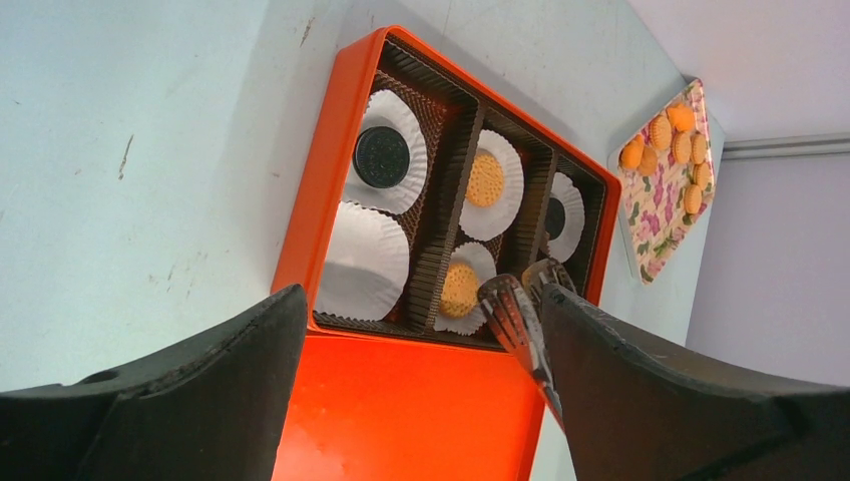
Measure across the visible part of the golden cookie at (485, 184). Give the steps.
Actual span ≈ 4.8 cm
Edge pixels: (480, 207), (492, 156)
Span in pixels = sqrt((492 - 480)^2 + (207 - 156)^2) = 52 px
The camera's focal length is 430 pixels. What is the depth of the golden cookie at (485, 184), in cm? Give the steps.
Distance = focal length * actual span / span in pixels = 430 * 4.8 / 52 = 39.7 cm
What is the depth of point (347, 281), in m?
0.324
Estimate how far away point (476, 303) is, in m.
0.396
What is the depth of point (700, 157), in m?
0.705
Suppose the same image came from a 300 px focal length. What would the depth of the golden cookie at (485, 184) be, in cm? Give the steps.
Distance = focal length * actual span / span in pixels = 300 * 4.8 / 52 = 27.7 cm
